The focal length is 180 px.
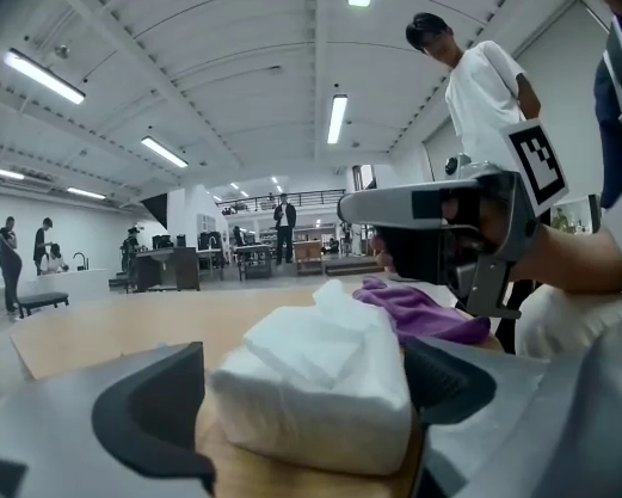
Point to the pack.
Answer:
[318, 392]

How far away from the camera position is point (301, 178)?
4886 millimetres

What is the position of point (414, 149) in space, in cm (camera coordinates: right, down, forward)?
(214.5, -206.7, 321.5)

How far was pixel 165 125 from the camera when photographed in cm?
219.8

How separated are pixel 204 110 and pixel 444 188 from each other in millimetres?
3431

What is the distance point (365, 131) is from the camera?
10.897 ft

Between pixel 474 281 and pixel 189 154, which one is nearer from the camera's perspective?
pixel 474 281

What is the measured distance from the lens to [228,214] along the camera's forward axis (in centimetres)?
449.9

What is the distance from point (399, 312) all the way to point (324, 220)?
15.803 ft

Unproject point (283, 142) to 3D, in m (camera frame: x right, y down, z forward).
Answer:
(-0.571, -2.259, 3.518)

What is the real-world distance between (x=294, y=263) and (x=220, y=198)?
267.8 cm

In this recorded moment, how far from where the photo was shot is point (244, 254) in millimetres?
4115

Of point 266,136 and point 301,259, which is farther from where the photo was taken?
point 301,259

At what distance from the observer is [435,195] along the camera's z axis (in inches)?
4.27

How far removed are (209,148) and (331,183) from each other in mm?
3253

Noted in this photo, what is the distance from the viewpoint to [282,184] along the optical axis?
15.803 feet

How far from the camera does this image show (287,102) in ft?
7.78

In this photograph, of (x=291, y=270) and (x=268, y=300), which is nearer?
(x=268, y=300)
